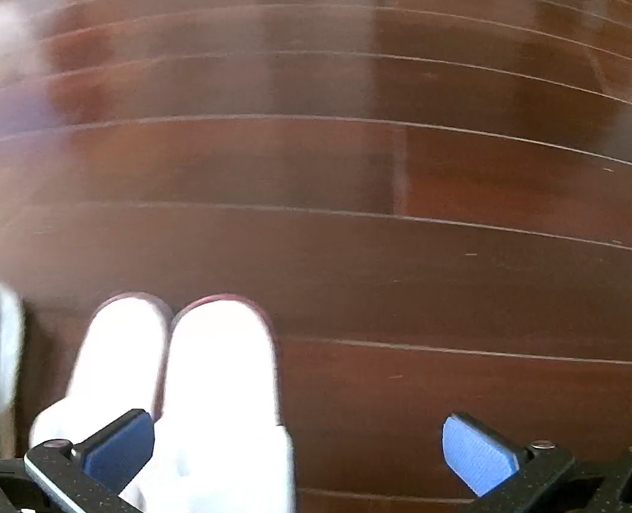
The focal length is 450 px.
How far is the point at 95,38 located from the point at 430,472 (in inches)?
28.85

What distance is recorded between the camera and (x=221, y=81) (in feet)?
1.678

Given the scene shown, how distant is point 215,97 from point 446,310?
0.348 meters

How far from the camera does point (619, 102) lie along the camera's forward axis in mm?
490

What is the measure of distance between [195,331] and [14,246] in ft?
0.840

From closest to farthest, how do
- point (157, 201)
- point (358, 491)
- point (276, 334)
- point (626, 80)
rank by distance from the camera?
point (358, 491) → point (276, 334) → point (157, 201) → point (626, 80)

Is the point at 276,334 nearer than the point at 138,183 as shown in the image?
Yes

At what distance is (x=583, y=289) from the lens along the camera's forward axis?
0.372 metres

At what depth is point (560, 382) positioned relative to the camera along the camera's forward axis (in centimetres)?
33.4

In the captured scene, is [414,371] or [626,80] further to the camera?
[626,80]

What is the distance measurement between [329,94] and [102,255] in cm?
29.7

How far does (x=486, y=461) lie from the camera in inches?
4.13

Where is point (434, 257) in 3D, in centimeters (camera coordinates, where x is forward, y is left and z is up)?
(39.2, -10.5, 0.1)

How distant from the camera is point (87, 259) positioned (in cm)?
40.8

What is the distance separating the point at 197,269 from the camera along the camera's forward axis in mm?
396

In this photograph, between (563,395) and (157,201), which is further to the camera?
(157,201)

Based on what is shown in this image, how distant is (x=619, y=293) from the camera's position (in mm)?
368

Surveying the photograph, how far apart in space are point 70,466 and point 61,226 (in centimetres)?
42.0

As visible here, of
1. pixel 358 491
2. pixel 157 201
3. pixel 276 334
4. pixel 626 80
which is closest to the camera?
pixel 358 491

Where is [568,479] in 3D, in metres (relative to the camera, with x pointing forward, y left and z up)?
(0.079, -0.056, -0.047)

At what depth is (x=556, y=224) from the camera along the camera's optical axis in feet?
1.324

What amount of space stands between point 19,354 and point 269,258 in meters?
0.265

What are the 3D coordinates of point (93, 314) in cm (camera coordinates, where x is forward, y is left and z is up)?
(37.9, 20.5, -4.8)
